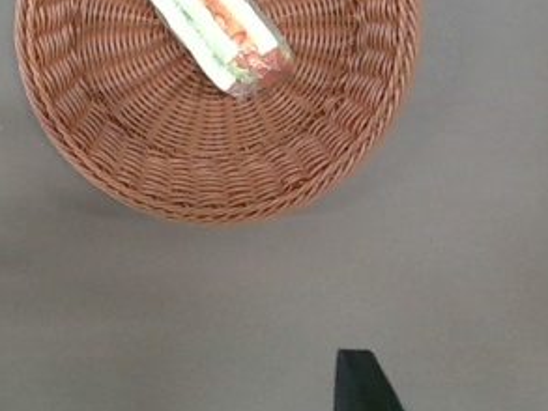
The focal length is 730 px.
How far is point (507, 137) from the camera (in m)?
0.608
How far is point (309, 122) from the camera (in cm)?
58.5
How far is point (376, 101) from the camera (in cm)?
54.8
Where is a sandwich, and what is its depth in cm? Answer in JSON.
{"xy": [210, 8], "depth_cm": 47.7}
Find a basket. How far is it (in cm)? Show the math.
Position in the image: (94, 107)
Edge pixels: (15, 21), (418, 21)
Size in pixels = 418 - 15 = 403 px
Actual size ≈ 29.1 cm
Depth = focal length * actual size / size in pixels = 730 * 29.1 / 403 = 52.7 cm
